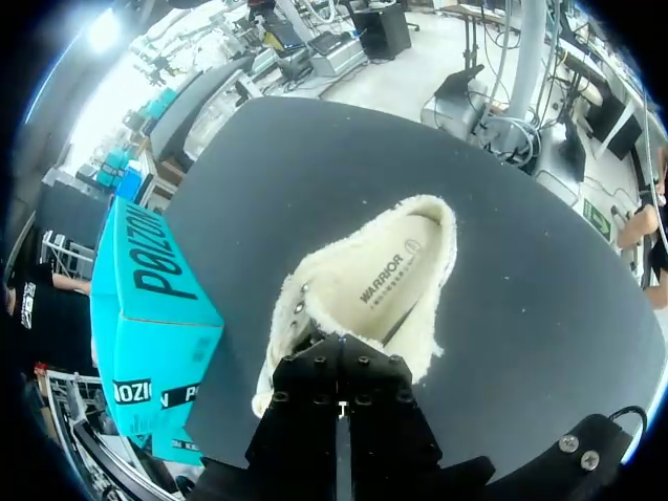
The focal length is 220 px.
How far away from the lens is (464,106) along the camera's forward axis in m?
0.683

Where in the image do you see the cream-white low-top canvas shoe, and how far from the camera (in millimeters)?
[375, 293], 167 millimeters

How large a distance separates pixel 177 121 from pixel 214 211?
38.21 inches

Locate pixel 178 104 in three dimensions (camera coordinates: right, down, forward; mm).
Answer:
(-1130, -1070, 1041)

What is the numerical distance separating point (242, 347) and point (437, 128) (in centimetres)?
104.5

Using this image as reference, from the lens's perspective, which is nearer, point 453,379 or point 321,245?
point 453,379

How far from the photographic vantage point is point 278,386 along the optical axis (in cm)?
6.8

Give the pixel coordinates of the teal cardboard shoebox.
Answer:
(146, 303)

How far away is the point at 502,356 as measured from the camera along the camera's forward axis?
0.147 m

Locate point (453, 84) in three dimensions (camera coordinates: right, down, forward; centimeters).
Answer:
(48.5, -69.2, 62.0)

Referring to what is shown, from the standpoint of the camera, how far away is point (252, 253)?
11.17 inches

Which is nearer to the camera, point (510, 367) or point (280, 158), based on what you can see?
point (510, 367)

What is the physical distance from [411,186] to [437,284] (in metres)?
0.133

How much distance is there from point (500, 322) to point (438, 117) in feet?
2.998

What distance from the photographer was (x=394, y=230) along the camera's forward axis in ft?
0.580

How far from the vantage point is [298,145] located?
0.317m

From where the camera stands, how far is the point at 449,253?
148mm

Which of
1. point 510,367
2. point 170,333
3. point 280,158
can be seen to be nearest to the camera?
point 510,367

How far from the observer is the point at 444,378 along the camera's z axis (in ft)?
0.537
